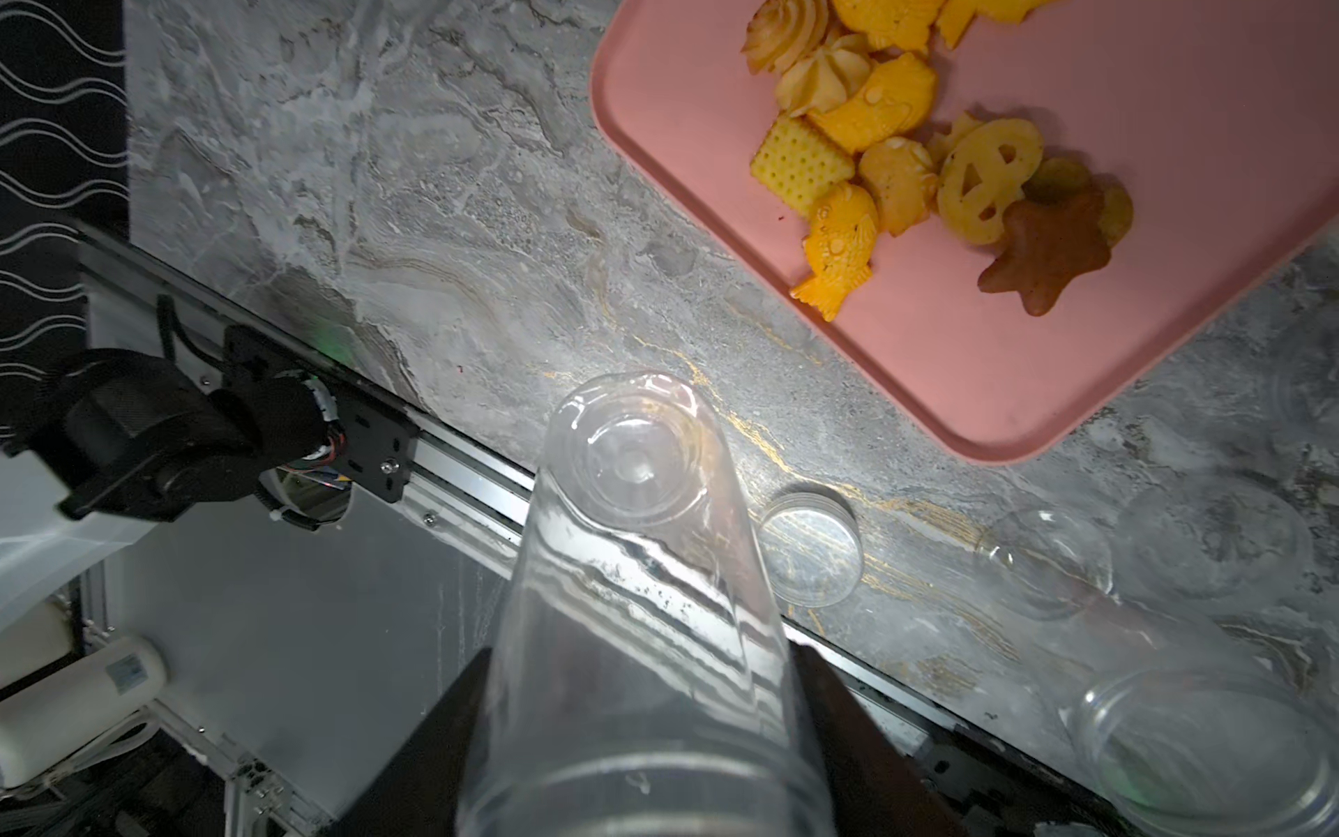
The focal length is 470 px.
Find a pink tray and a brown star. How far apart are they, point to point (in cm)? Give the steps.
Pink tray: pixel (1188, 94), depth ≈ 19.9 cm
Brown star: pixel (1057, 248), depth ≈ 19.7 cm
Offset in the image plane ≈ 8.3 cm
Depth offset = 19.9 − 19.7 = 0.2 cm
Distance = √(offset in the image plane² + depth offset²) = √(8.3² + 0.2²) = 8.3 cm
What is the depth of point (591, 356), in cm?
31.3
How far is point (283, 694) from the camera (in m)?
0.51
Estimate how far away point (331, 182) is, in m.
0.34
